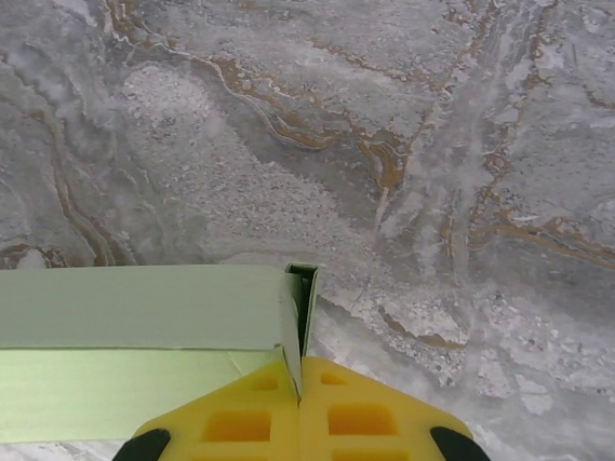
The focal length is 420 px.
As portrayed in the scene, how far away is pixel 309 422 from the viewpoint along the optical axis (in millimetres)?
66

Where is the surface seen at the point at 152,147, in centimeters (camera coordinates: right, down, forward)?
(-8.5, -4.6, 22.9)

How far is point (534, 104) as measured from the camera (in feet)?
0.660

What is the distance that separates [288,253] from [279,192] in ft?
0.102

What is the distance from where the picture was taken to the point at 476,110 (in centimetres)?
20.5

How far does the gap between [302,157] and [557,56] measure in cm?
13.2

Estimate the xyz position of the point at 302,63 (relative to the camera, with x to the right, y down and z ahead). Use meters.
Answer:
(-0.003, -0.090, 0.224)

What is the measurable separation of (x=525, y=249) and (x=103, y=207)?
214mm

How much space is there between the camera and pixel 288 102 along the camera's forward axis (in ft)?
0.725

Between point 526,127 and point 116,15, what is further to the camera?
point 116,15

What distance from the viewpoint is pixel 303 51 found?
22.5cm

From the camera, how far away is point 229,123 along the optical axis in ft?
0.735

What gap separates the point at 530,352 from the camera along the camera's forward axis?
0.183 metres

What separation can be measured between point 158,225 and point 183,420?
0.167 meters

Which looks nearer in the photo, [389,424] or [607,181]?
[389,424]

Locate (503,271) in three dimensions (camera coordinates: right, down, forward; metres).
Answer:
(0.087, 0.018, 0.190)

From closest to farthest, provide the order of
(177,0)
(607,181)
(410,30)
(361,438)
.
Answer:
(361,438), (607,181), (410,30), (177,0)

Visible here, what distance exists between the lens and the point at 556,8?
20.8cm

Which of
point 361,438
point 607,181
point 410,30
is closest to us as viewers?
point 361,438

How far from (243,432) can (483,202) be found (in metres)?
0.162

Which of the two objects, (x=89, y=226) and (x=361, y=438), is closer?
(x=361, y=438)

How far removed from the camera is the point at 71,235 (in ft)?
0.745
